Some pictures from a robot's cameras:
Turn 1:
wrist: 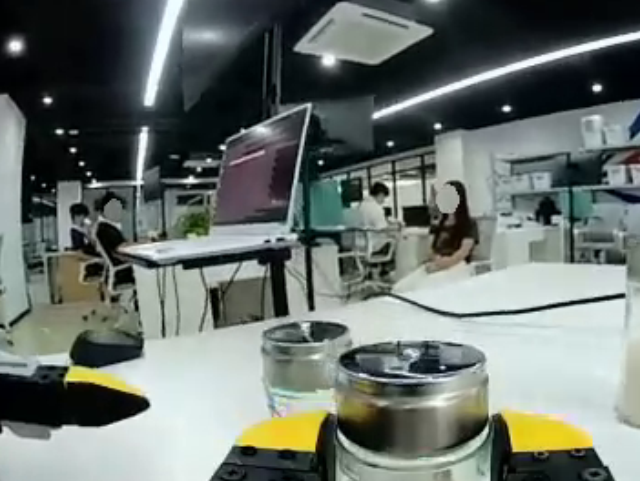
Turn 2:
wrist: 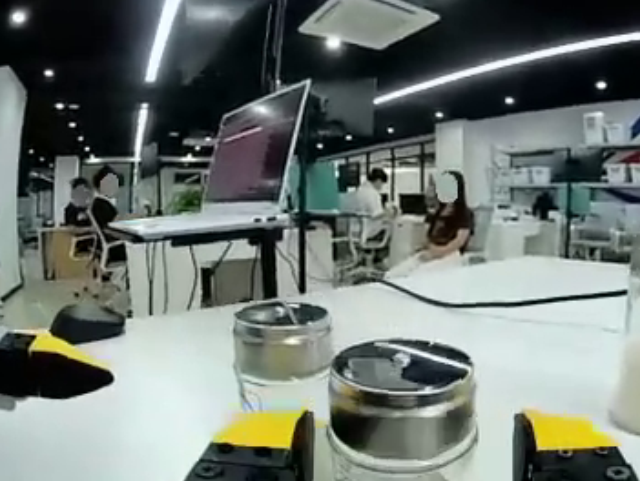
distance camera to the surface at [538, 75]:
4.21 metres
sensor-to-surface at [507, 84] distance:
4.62 metres
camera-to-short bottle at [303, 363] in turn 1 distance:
0.16 metres
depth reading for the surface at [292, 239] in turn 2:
2.01 metres
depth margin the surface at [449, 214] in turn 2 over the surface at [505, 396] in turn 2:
2.29 metres
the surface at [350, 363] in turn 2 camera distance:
0.11 metres
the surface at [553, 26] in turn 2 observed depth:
2.94 metres
